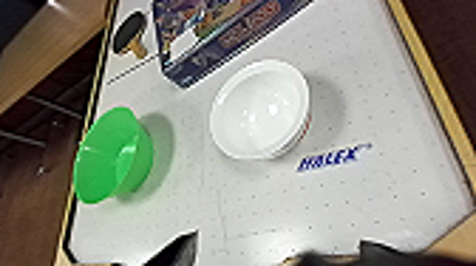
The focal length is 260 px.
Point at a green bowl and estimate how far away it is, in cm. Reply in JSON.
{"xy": [114, 154], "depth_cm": 60.8}
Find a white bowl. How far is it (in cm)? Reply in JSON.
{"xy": [259, 114], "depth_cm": 40.5}
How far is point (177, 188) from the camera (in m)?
0.466
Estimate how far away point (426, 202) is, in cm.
26.5
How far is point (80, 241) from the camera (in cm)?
55.9
